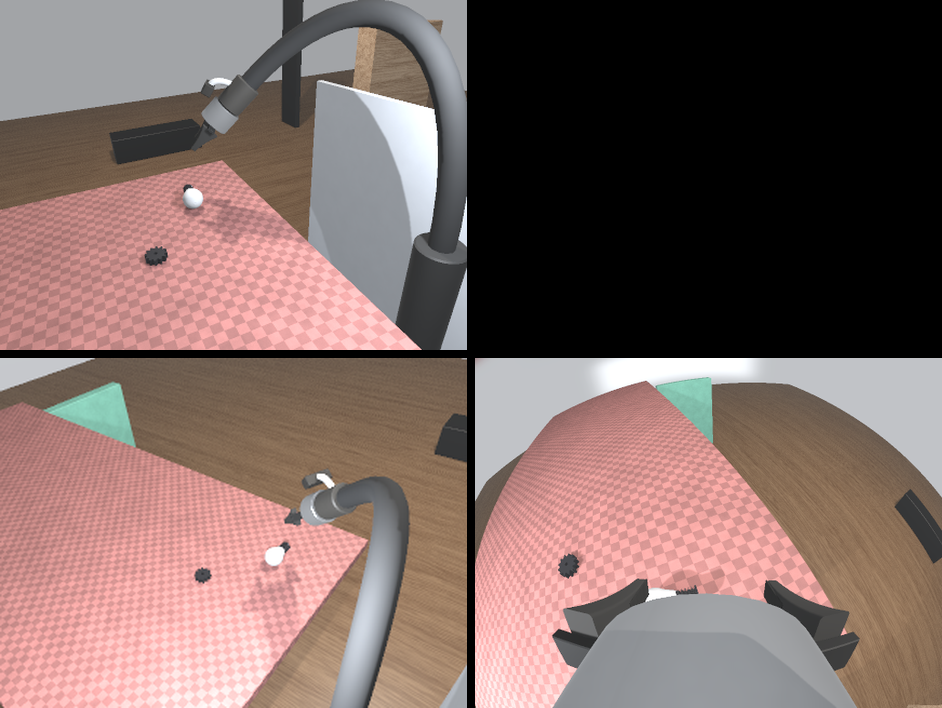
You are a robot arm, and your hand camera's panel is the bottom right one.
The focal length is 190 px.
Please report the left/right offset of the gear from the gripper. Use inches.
9.3 inches to the left
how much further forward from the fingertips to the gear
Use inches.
5.4 inches
